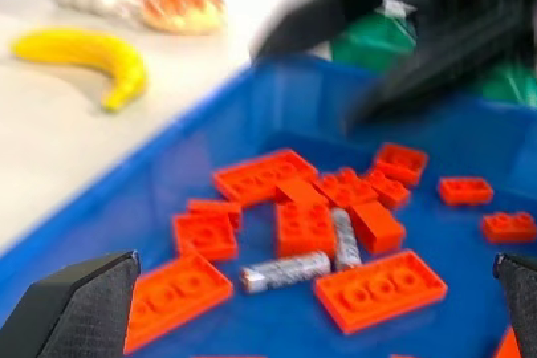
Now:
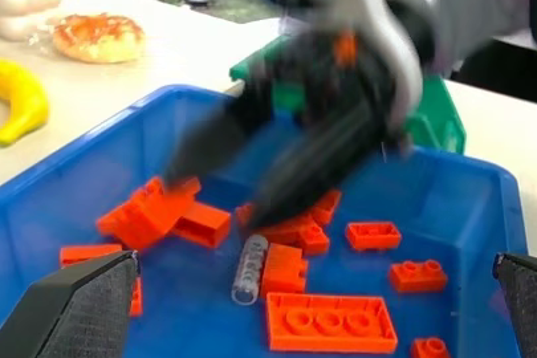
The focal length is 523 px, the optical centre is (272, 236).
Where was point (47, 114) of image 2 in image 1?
[147, 83]
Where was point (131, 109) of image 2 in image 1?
[238, 75]
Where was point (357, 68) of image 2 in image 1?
moved
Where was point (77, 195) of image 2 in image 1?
[198, 153]
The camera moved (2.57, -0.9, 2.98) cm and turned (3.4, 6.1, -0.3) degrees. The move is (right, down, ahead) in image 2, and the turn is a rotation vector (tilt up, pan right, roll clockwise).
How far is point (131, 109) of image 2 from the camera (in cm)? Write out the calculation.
Match in image 1: (238, 75)
Lens distortion: small
Without the rotation = (238, 75) rotated by (-3.4, -6.1, 0.3) degrees = (183, 106)
Disparity in x = 183 - 131 = 52 px
Pixels from centre = 183 - 272 = -89 px
Depth = (focal length * move right - pixels from centre * move ahead) / disparity = (523 * 2.57 - (-89) * 2.98) / 52 = (1344.11 - (-265.22)) / 52 = 1609.33 / 52 = 30.9 cm
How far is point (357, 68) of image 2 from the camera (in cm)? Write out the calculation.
Match in image 1: it moved, so can't triangulate
Estimated depth ≈ 21.7 cm
